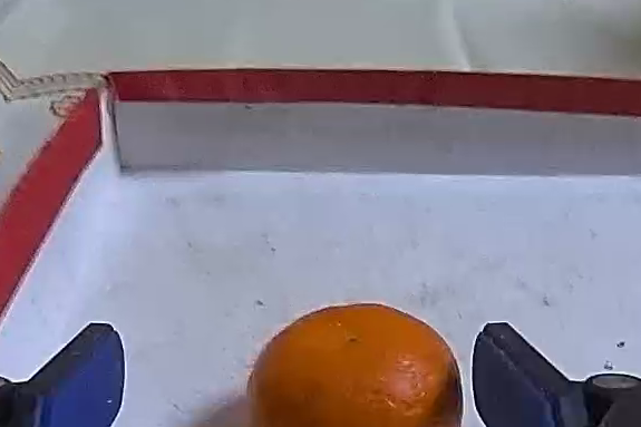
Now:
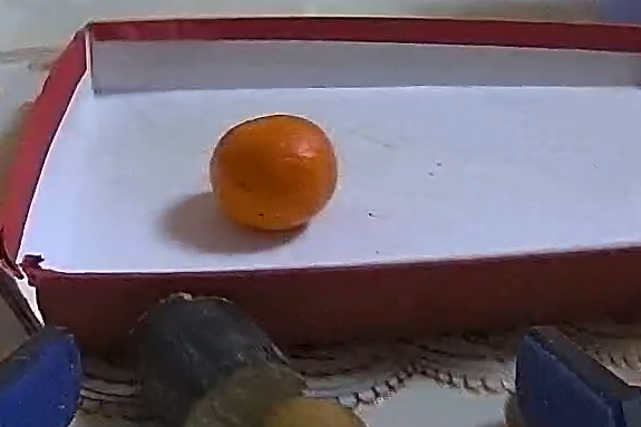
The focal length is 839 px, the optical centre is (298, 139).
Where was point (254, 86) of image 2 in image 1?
[346, 168]
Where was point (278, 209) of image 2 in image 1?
out of view
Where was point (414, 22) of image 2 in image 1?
[593, 83]
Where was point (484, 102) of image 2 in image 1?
out of view
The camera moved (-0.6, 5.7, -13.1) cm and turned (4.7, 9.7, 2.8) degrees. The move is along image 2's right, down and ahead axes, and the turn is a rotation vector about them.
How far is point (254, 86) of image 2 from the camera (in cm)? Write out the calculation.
In image 1: (346, 168)
Lens distortion: small
Corrected for the turn = (346, 168) rotated by (-4.7, -9.7, -2.8) degrees = (206, 239)
Parallax in y = 239 - 86 = 153 px
Pixels from centre = 239 - 139 = 100 px
Depth = (focal length * move down - pixels from centre * move ahead) / parallax = (839 * 5.7 - 100 * (-13.1)) / 153 = (4782.3 - (-1310)) / 153 = 6092.3 / 153 = 39.8 cm
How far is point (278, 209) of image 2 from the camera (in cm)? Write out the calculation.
In image 1: out of view, so can't triangulate
Depth by eye ≈ 27.9 cm
